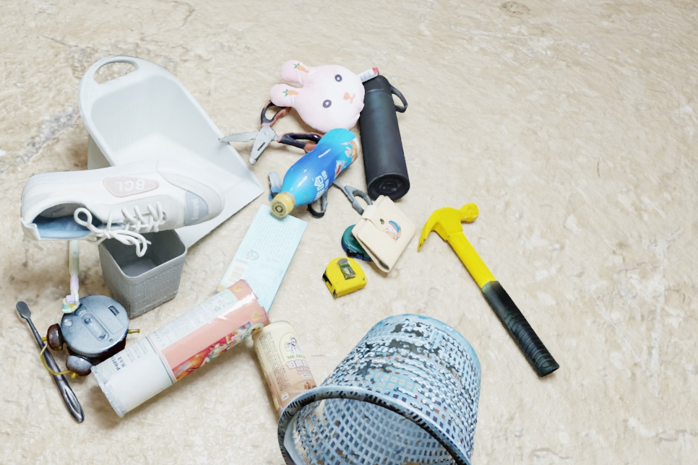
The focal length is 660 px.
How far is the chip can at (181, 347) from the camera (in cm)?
81.2
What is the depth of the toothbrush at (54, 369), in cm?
82.8
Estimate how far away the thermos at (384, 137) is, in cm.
111.7
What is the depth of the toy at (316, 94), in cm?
112.1
